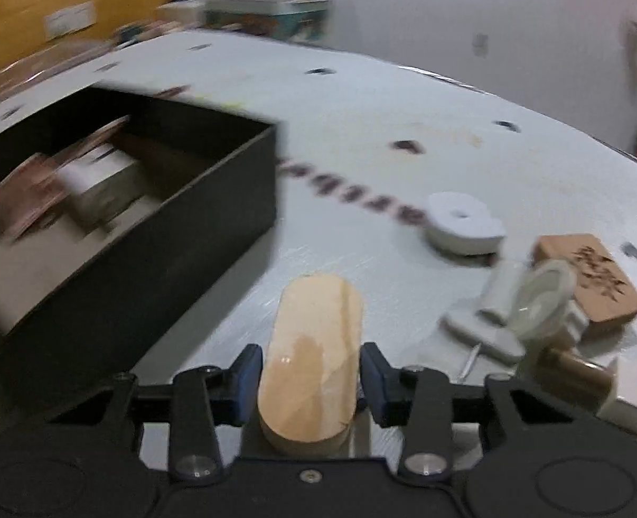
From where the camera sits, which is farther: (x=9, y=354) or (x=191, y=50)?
(x=191, y=50)

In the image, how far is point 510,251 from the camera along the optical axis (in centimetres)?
24.9

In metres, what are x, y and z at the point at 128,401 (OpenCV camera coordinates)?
(-0.041, 0.031, 0.074)

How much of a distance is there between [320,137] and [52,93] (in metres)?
0.424

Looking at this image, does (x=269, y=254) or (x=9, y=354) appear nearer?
(x=9, y=354)

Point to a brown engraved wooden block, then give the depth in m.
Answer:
(591, 279), 0.205 m

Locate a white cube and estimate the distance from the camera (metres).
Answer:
(632,395), 0.145 metres

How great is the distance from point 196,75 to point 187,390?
492 mm

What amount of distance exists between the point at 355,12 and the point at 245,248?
49.64 inches

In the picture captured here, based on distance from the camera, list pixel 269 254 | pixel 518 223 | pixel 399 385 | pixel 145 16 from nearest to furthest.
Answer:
pixel 399 385 < pixel 269 254 < pixel 518 223 < pixel 145 16

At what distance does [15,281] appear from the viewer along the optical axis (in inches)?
7.75

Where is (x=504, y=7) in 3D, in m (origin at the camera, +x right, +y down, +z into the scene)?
(0.555, -0.745, 0.896)

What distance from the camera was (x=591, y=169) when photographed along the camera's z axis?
1.179 ft

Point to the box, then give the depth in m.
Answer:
(179,226), 0.167 m

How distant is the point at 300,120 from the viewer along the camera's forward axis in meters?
0.371

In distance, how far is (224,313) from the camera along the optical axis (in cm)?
20.0

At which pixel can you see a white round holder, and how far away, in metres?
(461, 223), 0.241 metres

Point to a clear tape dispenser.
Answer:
(538, 305)

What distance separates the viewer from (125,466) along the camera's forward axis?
2.00 inches

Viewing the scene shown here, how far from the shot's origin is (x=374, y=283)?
0.726ft

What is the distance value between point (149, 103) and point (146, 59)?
0.386m

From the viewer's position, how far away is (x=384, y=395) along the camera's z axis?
0.310 feet
